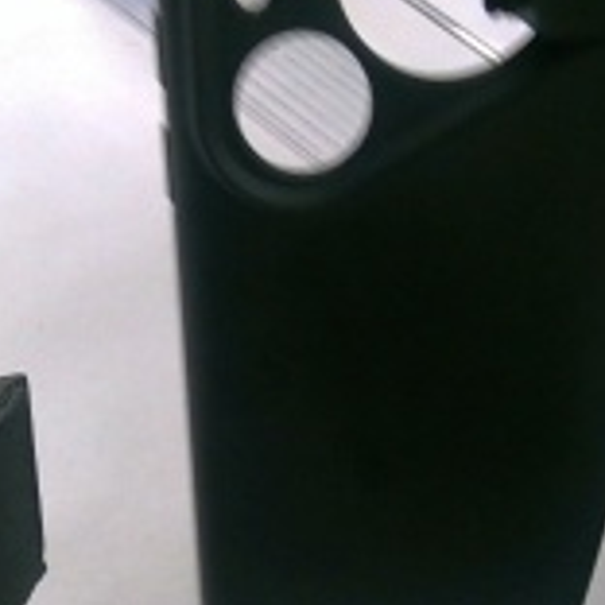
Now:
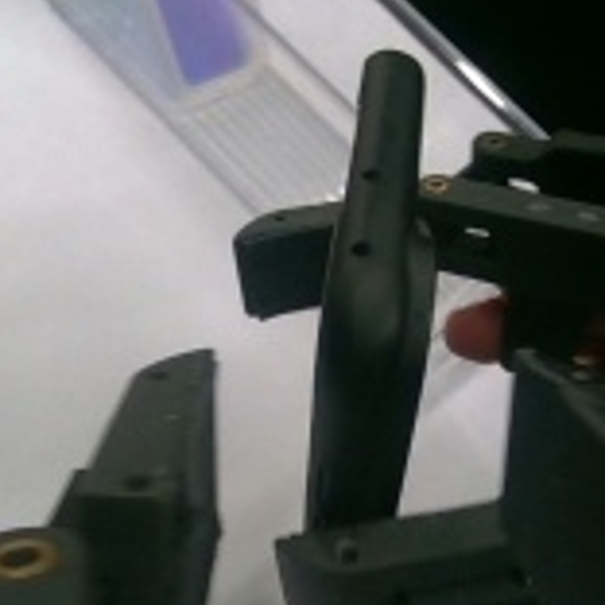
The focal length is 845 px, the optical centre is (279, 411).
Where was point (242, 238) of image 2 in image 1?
moved
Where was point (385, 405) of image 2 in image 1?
moved
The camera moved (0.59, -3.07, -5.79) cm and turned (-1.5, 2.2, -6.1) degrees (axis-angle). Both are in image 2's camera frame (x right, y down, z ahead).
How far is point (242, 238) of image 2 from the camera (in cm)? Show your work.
Match in image 1: it moved, so can't triangulate
Estimated depth ≈ 18.4 cm
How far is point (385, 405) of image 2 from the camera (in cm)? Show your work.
Match in image 1: it moved, so can't triangulate
Estimated depth ≈ 12.5 cm
